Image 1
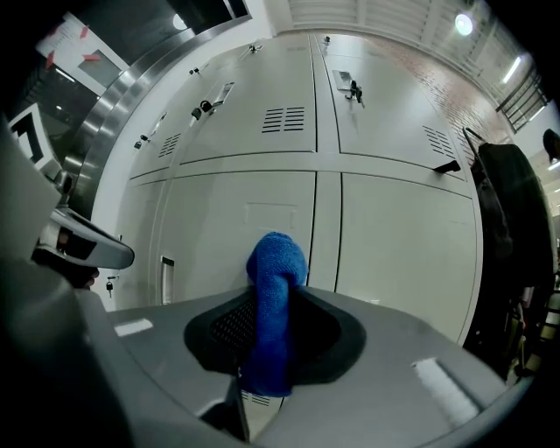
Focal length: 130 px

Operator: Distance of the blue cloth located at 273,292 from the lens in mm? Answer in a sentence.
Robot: From the viewpoint of this photo, the blue cloth located at 273,292 is 79 millimetres away.
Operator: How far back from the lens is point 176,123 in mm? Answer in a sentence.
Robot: The photo places point 176,123 at a depth of 264 millimetres.
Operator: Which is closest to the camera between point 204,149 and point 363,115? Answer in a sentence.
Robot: In the comparison between point 204,149 and point 363,115, the closer to the camera is point 363,115.
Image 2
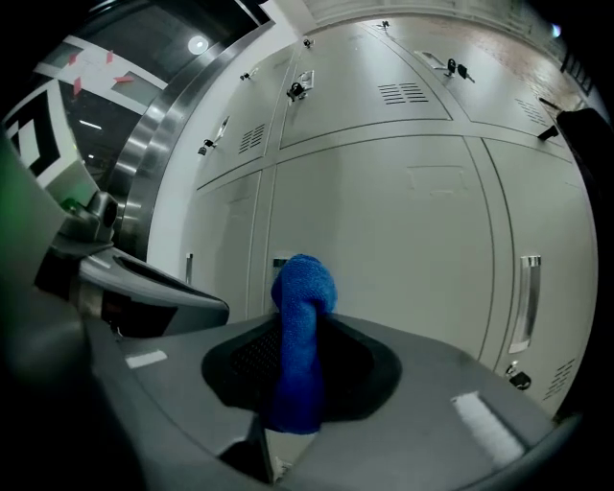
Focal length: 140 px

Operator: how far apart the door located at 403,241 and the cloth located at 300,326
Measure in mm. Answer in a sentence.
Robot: The cloth located at 300,326 lies at a distance from the door located at 403,241 of about 118 millimetres.
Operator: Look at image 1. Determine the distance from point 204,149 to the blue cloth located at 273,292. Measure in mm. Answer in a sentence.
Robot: Point 204,149 and the blue cloth located at 273,292 sit about 261 millimetres from each other.
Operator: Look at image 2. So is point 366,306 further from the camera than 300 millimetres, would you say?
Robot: No.
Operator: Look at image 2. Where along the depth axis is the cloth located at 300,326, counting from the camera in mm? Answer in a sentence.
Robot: Measured from the camera, the cloth located at 300,326 is 78 millimetres away.
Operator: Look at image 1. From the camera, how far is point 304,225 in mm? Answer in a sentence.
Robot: From where the picture was taken, point 304,225 is about 148 millimetres away.
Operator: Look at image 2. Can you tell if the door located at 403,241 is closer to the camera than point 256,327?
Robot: No.
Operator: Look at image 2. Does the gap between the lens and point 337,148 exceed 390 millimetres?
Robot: No.
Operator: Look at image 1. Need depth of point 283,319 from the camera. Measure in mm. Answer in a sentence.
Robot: Looking through the camera, point 283,319 is about 78 millimetres away.
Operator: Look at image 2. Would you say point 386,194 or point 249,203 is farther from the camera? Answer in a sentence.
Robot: Ranking point 386,194 and point 249,203 by depth, the farther comes out as point 249,203.
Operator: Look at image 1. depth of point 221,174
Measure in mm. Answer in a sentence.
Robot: From the lens, point 221,174 is about 186 millimetres away.
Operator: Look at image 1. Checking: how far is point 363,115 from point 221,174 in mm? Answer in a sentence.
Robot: Point 363,115 and point 221,174 sit about 246 millimetres from each other.
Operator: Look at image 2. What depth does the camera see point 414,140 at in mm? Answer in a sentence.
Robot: Point 414,140 lies at roughly 126 millimetres from the camera.
